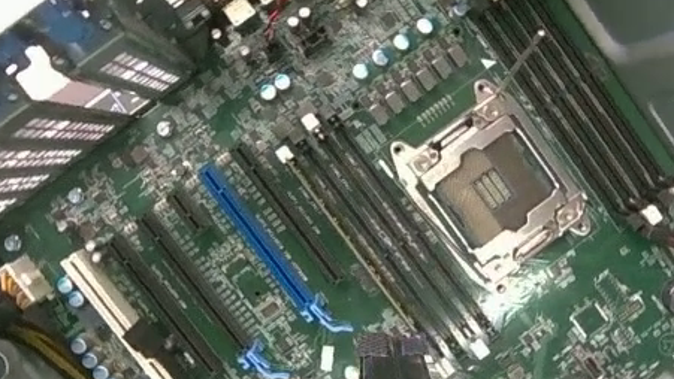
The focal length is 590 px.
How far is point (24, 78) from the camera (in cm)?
20.0
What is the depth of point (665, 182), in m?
0.312
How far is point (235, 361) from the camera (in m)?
0.316
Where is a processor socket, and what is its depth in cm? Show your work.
Position in the image: (487, 179)
Opposite edges: (448, 127), (536, 250)
Apparent span = √((536 − 448)² + (250 − 127)²) = 151 px
True span ≈ 8.2 cm
Distance from the camera = focal length × true span / apparent span = 590 × 8.2 / 151 = 32.0 cm
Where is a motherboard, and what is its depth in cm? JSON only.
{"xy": [408, 151], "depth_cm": 31.2}
